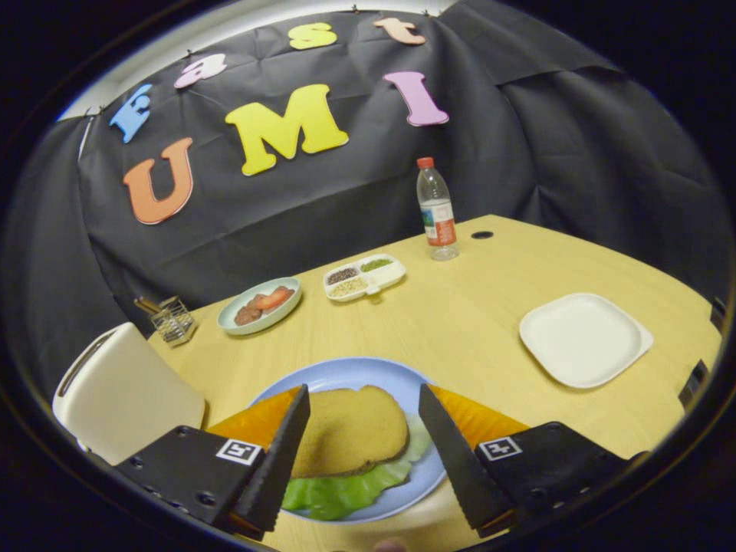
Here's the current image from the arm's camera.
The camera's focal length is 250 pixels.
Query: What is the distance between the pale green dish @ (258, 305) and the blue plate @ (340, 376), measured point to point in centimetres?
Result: 32.9 cm
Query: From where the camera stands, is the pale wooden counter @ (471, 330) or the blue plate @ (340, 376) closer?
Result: the blue plate
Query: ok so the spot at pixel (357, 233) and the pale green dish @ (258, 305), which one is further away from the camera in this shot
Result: the spot at pixel (357, 233)
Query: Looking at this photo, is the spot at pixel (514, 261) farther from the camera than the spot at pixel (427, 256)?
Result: nope
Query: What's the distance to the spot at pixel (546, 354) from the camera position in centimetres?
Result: 18.9 cm
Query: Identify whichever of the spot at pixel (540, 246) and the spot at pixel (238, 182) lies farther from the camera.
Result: the spot at pixel (238, 182)
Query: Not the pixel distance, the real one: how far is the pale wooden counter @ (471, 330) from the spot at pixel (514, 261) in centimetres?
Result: 23.1 cm
